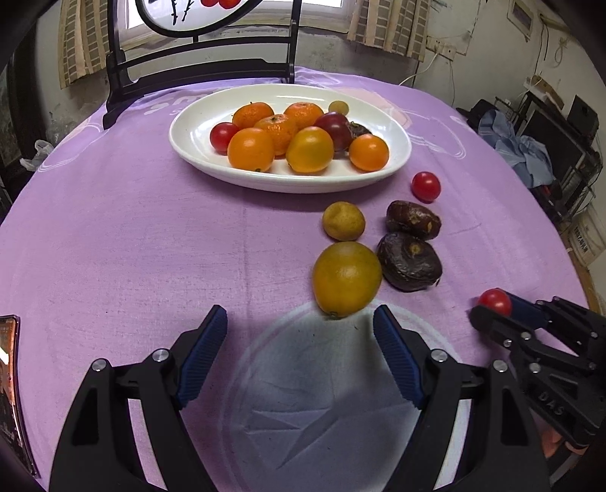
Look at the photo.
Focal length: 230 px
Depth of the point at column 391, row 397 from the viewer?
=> 103 mm.
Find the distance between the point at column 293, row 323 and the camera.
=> 125 mm.
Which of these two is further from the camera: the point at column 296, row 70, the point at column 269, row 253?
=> The point at column 296, row 70.
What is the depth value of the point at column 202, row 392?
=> 97 mm.
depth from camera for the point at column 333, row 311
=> 116 mm.
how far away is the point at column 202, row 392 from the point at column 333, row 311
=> 82 mm.
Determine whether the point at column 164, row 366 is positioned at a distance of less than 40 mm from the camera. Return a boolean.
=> False
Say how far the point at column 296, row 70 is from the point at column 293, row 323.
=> 534 mm.
